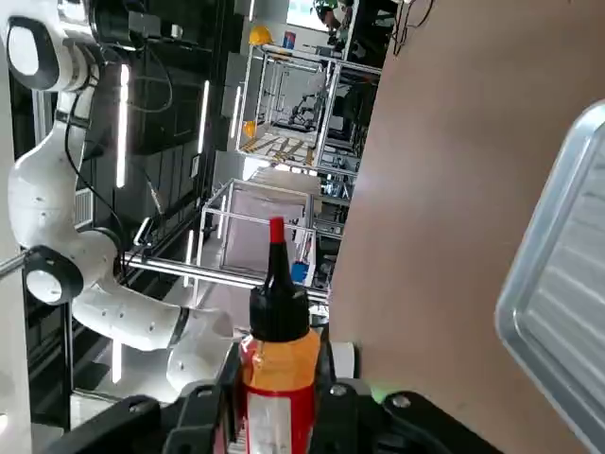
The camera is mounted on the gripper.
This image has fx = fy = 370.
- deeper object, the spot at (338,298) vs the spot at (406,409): the spot at (338,298)
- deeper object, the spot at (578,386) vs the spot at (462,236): the spot at (462,236)
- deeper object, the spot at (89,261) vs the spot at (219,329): the spot at (219,329)
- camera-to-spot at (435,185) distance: 56 cm
